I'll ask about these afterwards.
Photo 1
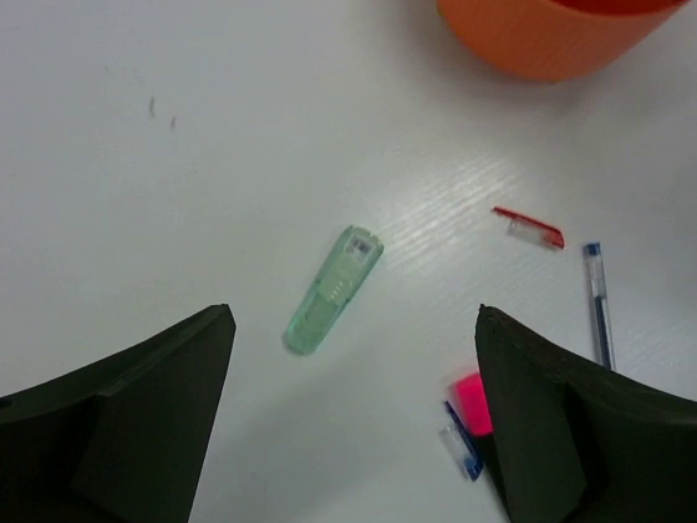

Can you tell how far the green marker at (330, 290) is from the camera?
about 29.6cm

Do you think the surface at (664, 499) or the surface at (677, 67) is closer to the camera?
the surface at (664, 499)

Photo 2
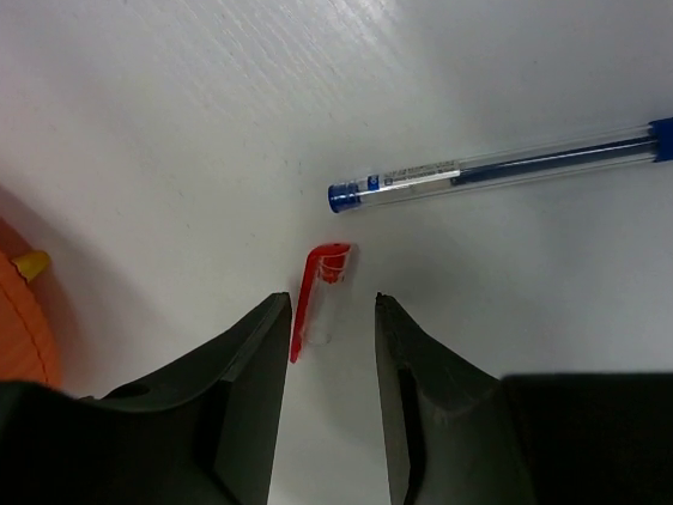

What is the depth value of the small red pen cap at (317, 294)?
about 15.7cm

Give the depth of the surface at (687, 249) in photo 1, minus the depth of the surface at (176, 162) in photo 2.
16.8cm

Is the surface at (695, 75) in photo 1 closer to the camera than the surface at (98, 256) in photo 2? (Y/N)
N

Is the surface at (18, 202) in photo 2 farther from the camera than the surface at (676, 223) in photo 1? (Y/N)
N

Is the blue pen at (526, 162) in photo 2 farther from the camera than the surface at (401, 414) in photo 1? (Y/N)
N

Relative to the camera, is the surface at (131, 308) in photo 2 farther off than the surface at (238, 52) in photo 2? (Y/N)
Y

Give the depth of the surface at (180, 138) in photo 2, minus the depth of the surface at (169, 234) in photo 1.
-16.7cm

